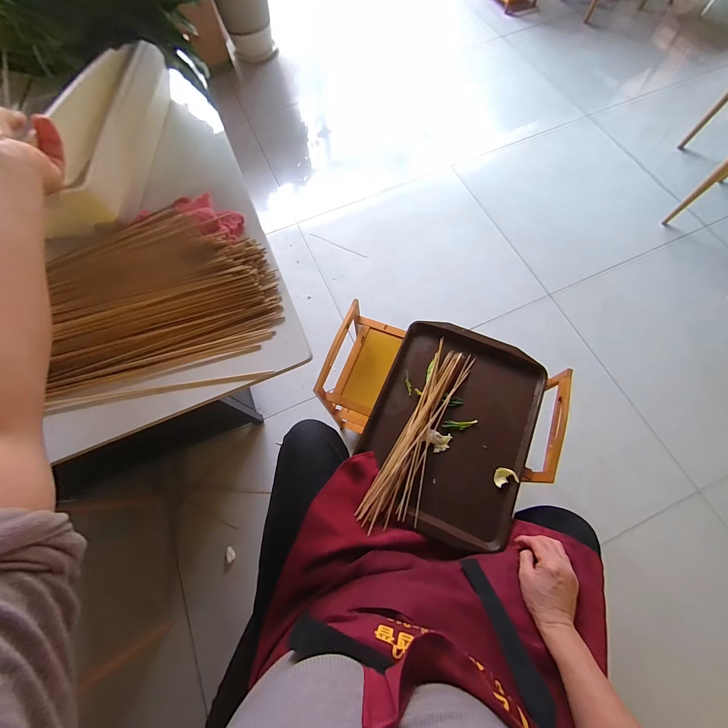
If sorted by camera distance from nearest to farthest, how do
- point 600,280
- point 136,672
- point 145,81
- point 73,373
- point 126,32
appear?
point 73,373 → point 126,32 → point 145,81 → point 136,672 → point 600,280

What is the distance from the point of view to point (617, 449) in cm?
109.6

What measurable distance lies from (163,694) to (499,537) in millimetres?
999

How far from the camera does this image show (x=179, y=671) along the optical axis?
84.6 centimetres

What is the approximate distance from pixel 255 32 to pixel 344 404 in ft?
7.241

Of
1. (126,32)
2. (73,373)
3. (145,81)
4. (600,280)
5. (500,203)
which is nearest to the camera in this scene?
(73,373)

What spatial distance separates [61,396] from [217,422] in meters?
0.729

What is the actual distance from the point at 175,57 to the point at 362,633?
793mm

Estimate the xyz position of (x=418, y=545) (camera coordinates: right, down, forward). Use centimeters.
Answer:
(9.9, 32.8, 56.0)

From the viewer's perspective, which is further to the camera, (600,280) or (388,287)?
(600,280)

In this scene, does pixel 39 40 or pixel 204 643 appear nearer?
pixel 39 40

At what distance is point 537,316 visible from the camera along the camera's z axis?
1.259m

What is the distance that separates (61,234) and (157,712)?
116.5cm

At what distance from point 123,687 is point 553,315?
1.792 meters

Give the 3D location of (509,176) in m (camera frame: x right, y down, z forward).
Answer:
(0.797, -1.028, 1.694)

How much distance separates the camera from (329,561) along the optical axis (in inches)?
18.32

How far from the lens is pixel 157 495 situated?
1036mm

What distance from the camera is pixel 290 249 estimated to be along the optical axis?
1.343 m

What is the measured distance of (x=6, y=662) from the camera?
12.9 cm

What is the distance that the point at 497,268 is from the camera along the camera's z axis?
129.1 cm

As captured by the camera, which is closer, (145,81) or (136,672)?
(145,81)

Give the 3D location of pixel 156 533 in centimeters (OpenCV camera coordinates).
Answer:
(-68.6, 55.9, 102.2)

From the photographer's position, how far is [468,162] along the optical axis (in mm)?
1752
